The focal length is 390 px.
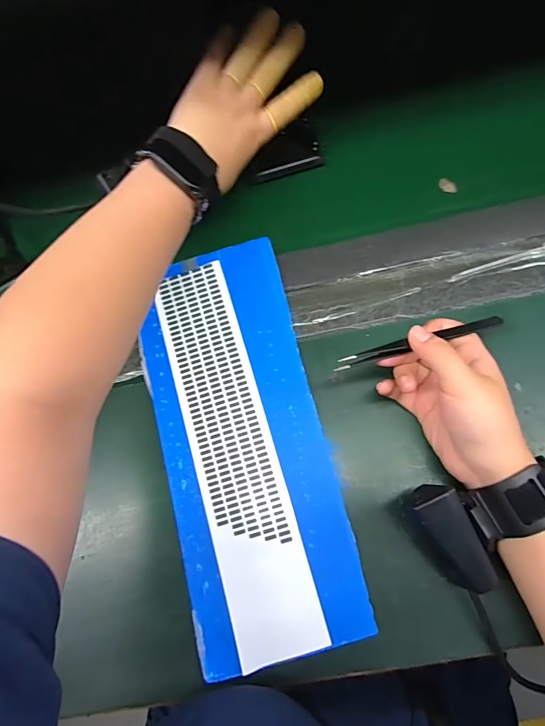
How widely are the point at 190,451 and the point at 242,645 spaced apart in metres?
0.144

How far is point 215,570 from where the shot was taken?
28.0cm

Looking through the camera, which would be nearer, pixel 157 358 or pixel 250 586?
pixel 250 586

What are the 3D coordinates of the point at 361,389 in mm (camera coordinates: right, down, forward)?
(73, 22, 315)

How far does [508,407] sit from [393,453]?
9.0cm

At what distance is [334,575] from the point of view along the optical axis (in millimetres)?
268

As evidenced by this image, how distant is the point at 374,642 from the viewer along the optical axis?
0.255 m

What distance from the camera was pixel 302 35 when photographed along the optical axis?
0.338m

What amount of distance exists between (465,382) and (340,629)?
7.51 inches

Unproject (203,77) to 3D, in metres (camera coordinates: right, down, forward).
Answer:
(-0.053, -0.220, 0.326)

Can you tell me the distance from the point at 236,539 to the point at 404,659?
0.145 m

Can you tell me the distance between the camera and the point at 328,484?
0.951 feet

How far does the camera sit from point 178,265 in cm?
36.3

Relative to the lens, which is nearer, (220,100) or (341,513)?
(341,513)

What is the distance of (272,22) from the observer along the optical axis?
0.326 m

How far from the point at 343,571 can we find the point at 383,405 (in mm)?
130

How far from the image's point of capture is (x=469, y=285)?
331 mm

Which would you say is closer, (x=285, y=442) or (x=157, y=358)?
(x=285, y=442)

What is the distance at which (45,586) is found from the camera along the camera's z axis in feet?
0.538

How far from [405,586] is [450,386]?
0.487 feet

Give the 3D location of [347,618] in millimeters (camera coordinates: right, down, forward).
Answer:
(53, 181, 257)
